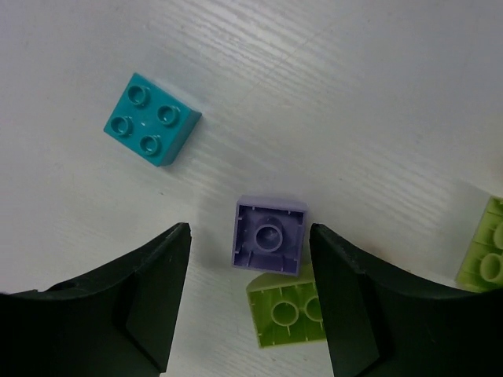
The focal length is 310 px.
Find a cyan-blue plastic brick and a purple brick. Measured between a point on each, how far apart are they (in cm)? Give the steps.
Cyan-blue plastic brick: pixel (151, 122), depth ≈ 14.0 cm
Purple brick: pixel (269, 228), depth ≈ 14.1 cm
Offset in the image plane ≈ 7.2 cm
Depth offset = 14.1 - 14.0 = 0.1 cm
Total distance = sqrt(offset in the image plane^2 + depth offset^2) = sqrt(7.2^2 + 0.1^2) = 7.2 cm
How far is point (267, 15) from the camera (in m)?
0.146
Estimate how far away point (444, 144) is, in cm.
14.7
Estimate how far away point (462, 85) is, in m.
0.142
